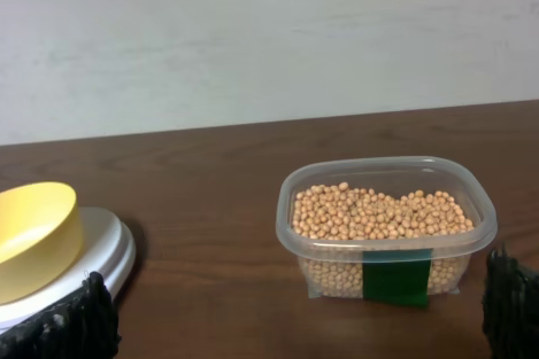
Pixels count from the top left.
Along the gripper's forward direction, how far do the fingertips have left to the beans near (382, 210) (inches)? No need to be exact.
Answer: 7
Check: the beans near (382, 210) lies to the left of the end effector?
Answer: no
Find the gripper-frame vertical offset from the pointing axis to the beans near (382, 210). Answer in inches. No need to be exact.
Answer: down 3
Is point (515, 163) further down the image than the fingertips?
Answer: no
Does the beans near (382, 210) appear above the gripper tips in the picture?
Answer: yes
